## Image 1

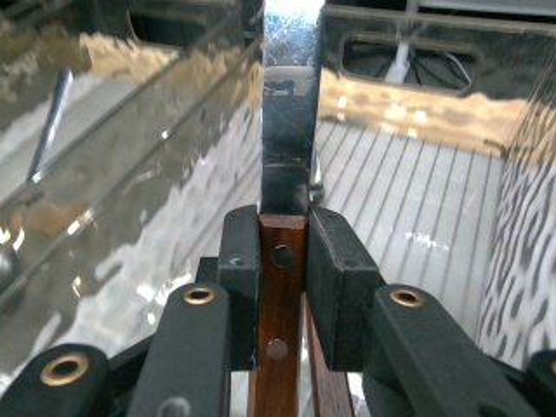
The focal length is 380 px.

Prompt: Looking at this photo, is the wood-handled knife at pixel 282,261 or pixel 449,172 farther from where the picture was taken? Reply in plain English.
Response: I think pixel 449,172.

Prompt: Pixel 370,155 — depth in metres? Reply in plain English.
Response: Roughly 0.259 m.

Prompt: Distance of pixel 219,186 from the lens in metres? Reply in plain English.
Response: Roughly 0.226 m from the viewpoint.

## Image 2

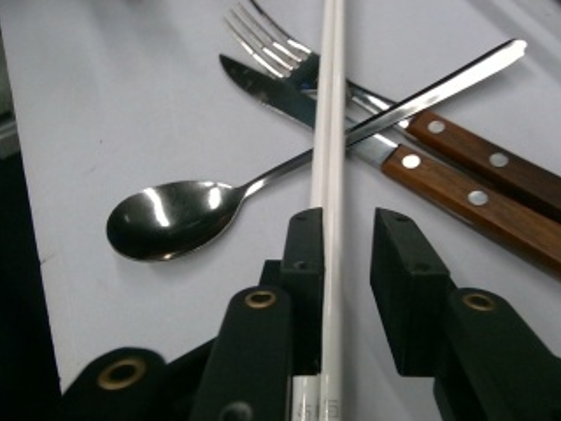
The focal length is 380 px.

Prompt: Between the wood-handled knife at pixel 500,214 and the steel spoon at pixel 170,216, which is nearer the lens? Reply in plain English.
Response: Should be the wood-handled knife.

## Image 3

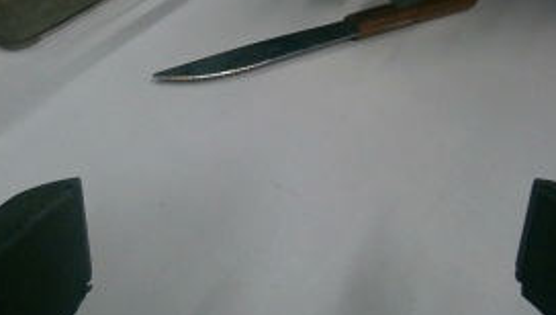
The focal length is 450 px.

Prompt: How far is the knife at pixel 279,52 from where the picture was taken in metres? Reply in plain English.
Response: The depth is 0.217 m.

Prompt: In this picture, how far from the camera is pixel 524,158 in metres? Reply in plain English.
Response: That's 0.199 m.

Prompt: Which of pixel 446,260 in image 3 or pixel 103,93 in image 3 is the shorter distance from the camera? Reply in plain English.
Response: The nearer one is pixel 446,260 in image 3.

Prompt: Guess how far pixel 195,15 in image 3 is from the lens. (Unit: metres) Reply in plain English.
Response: Around 0.233 m.

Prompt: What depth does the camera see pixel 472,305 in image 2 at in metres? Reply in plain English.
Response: Roughly 0.063 m.

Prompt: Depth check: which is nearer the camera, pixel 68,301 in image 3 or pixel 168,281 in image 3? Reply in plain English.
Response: Pixel 68,301 in image 3 is closer.

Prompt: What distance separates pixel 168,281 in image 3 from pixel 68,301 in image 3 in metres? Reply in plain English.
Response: About 0.060 m.

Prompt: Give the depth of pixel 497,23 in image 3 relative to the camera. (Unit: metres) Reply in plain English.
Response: It's roughly 0.273 m from the lens.

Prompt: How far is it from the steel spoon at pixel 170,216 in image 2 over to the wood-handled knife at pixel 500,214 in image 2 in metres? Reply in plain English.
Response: It's about 0.122 m.

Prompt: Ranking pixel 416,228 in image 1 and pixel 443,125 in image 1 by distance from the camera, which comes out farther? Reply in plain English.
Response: I think pixel 443,125 in image 1.

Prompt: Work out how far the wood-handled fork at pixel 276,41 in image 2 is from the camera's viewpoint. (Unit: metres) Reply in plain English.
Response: Depth: 0.198 m.

